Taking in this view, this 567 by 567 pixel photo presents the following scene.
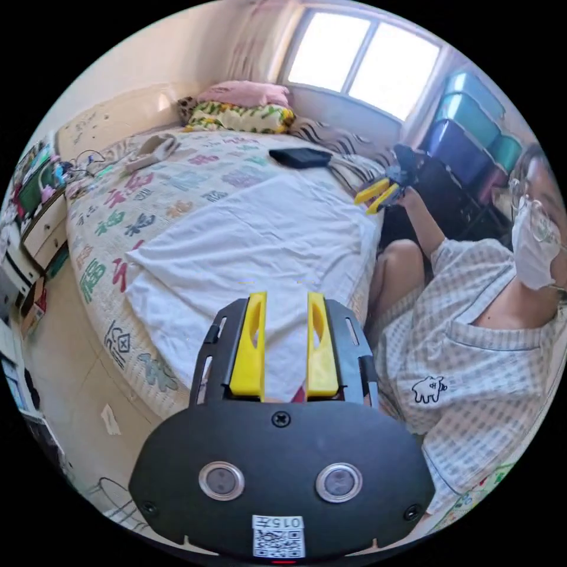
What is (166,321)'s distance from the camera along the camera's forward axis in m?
0.21

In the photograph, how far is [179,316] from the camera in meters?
0.22

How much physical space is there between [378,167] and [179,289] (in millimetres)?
953

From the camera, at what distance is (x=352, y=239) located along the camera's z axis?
42.5 centimetres

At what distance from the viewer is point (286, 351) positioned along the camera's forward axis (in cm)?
23.8

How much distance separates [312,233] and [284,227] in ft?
0.23

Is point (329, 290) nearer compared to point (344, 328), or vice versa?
point (344, 328)

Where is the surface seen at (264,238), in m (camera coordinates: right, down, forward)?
(-0.048, -0.113, 0.357)

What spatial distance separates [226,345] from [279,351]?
17.1 centimetres

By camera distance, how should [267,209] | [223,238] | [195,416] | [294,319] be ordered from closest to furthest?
[195,416]
[294,319]
[223,238]
[267,209]

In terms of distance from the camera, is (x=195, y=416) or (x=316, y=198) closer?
(x=195, y=416)

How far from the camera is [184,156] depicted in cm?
53.9

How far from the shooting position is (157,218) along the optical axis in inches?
12.62

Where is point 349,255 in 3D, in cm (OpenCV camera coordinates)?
(15.6, -8.3, 38.6)

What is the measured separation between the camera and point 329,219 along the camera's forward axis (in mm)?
450

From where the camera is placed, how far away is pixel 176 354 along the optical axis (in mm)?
187

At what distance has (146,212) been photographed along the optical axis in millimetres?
325

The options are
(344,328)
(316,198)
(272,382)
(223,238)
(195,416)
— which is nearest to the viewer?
(195,416)

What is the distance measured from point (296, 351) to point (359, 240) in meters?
0.36

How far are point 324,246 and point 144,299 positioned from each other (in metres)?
0.39

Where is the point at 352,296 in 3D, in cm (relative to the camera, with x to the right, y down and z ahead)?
(13.8, 1.4, 32.4)

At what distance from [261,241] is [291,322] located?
0.19 meters

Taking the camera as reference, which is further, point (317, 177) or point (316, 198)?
point (317, 177)
